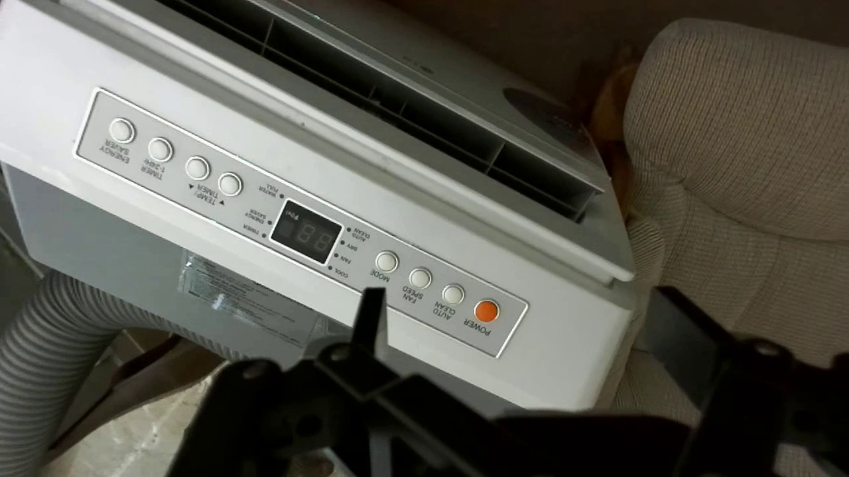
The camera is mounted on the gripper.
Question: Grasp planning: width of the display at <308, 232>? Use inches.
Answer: 1.6 inches

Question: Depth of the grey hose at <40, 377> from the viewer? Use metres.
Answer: 0.696 metres

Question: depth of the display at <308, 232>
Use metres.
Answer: 0.325 metres

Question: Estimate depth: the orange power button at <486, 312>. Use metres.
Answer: 0.337 metres

